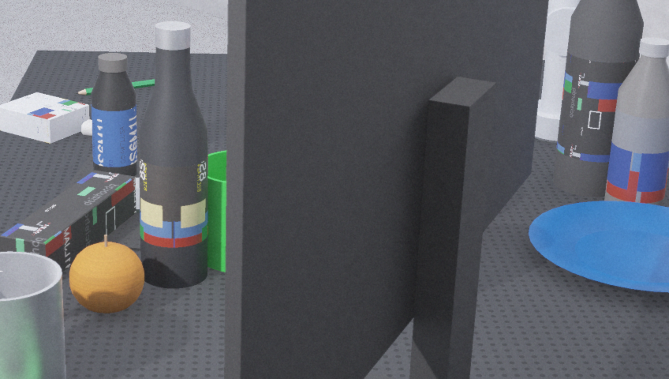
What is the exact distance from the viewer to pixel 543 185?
4.623 feet

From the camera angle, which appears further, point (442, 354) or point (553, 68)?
point (553, 68)

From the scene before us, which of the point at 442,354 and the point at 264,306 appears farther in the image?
the point at 442,354

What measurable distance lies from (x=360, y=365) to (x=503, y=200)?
11.71 inches

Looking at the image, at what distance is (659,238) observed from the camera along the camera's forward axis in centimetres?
127.6

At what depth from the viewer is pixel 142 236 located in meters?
1.134

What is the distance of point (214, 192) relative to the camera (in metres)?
1.143

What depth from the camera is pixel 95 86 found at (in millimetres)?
1342

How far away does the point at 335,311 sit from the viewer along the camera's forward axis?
668 mm

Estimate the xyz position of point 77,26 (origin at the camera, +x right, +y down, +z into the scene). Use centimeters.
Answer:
(-102.8, -65.2, 512.4)

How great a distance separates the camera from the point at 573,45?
1.347 meters

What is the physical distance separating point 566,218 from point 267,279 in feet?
2.508

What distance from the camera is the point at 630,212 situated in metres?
1.313

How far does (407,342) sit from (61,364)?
11.26 inches

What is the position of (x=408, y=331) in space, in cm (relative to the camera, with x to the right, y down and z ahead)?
(6.2, 11.9, 107.9)

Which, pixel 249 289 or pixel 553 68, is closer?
pixel 249 289

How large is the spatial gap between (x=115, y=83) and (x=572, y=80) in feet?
1.578
